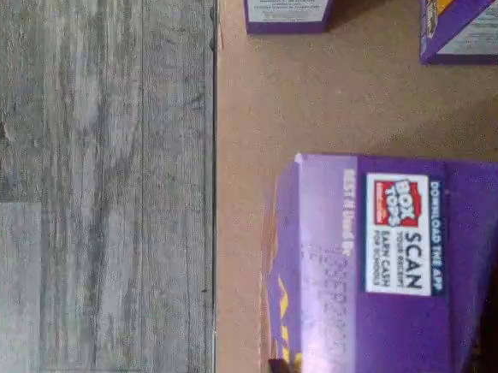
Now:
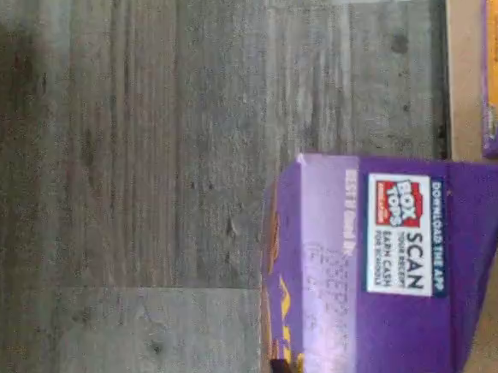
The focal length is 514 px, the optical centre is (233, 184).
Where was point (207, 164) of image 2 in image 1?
out of view
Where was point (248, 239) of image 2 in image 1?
[23, 146]
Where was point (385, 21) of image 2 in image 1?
out of view
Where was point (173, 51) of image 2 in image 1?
out of view
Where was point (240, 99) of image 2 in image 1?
out of view
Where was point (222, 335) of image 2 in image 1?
out of view
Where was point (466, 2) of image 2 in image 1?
out of view
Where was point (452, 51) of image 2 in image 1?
out of view
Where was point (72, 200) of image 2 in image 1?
out of view
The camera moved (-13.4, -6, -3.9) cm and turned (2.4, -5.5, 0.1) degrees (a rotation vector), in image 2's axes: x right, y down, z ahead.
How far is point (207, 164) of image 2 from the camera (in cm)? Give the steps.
Same point in image 1: out of view, so can't triangulate
Estimated depth ≈ 46.0 cm
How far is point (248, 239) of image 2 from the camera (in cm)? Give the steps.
Same point in image 1: (23, 146)
Lens distortion: small
Without the rotation = (23, 146) rotated by (-2.4, 5.5, -0.1) degrees = (79, 169)
Shift in x = 79 − 248 = -169 px
Pixels from centre = 79 − 233 = -154 px
Depth = (focal length × move right − pixels from centre × move ahead) ÷ shift = (514 × (-13.4) − (-154) × (-3.9)) ÷ (-169) = (-6887.6 − 600.6) ÷ (-169) = -7488.2 ÷ (-169) = 44.3 cm
